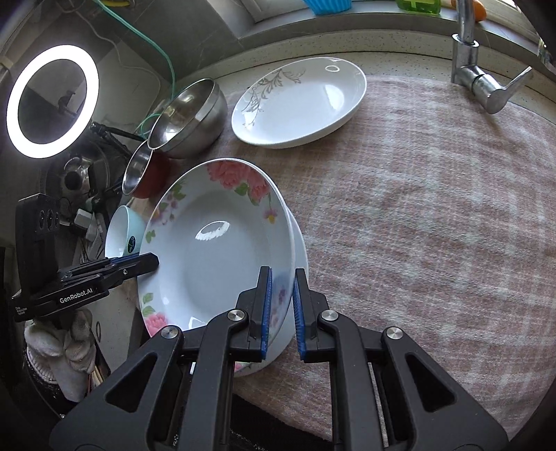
Let me check the distance from pixel x=456, y=227 to pixel x=194, y=173. Report lengths in centimetres. No need to be exact.

24 centimeters.

Estimate the camera's range to pixel x=225, y=349. Report lengths in centimetres. No need to be exact.

6 centimeters.

Where along the depth axis is pixel x=409, y=140, counting from the camera (centimetres)? No need to be exact.

18 centimeters.

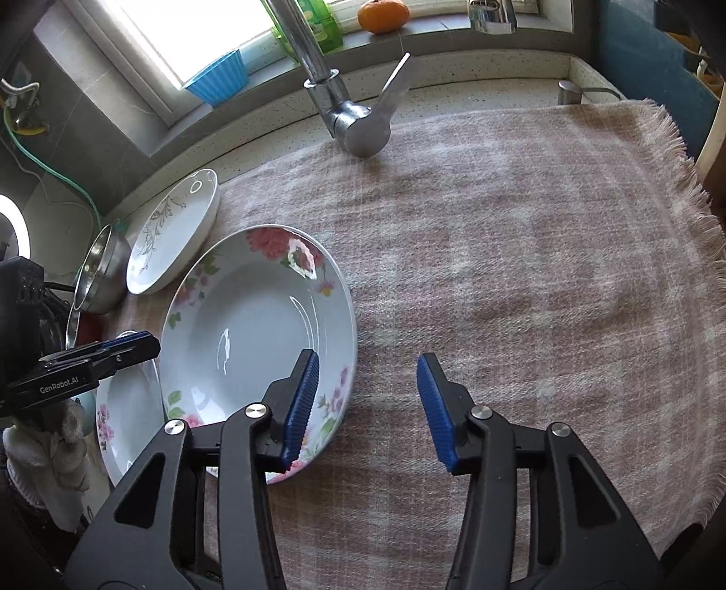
Let me check the distance from the blue ribbed cup seen at x=218, y=76 to pixel x=441, y=161. Report lengths in centimetres. No need to be exact.

38 centimeters.

Estimate the camera's range to the blue ribbed cup seen at x=218, y=76. Report lengths in centimetres. No need to be exact.

30 centimeters.

Where along the depth axis is pixel x=548, y=256, counting from the camera (centimetres)? No need to be exact.

15 centimeters.

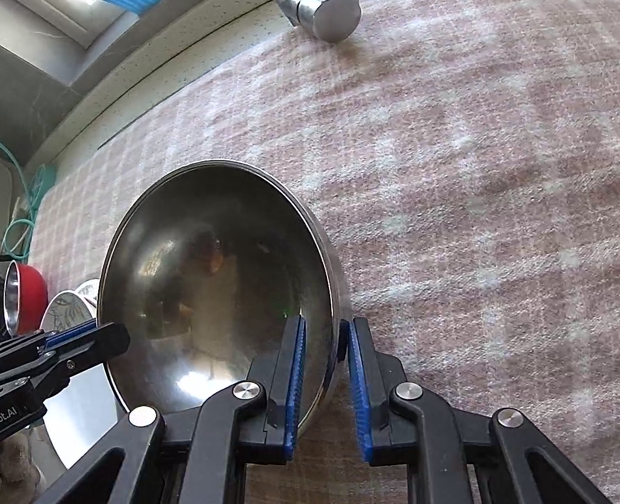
Let me check the distance from pixel x=171, y=397 to pixel x=158, y=248. Report lengths in centimetres. No need to be exact.

9 centimeters.

Estimate the camera's range to pixel x=531, y=27. Report lengths in centimetres. No need to be exact.

17 centimeters.

Where along the depth axis is pixel x=171, y=397, counting from the camera (centimetres)? No need to be exact.

17 centimeters.

